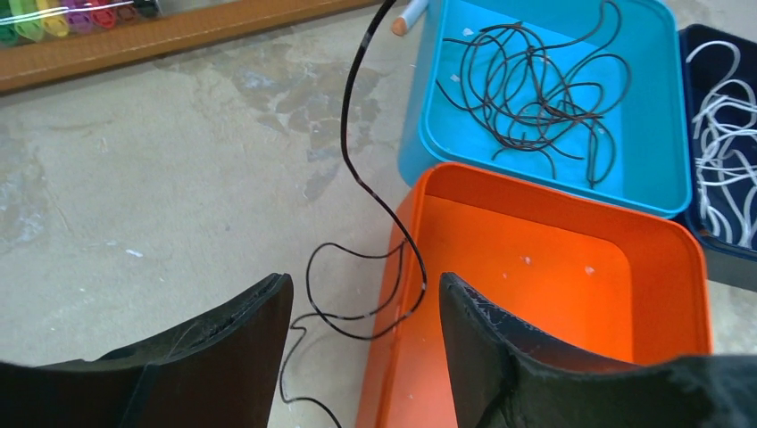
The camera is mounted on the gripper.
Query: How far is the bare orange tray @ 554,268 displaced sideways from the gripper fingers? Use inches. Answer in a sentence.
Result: To line the gripper up with the bare orange tray @ 554,268, it needs to move 5.1 inches right.
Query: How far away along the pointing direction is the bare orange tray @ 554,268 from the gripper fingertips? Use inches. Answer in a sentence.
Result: Depth-wise, along the approach, the bare orange tray @ 554,268 lies in front of the fingers by 3.0 inches.
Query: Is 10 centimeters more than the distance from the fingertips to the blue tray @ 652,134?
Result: No
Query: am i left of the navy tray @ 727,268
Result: Yes
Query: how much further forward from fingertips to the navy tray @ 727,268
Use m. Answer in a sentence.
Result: The gripper's remaining advance to be level with the navy tray @ 727,268 is 0.072 meters.
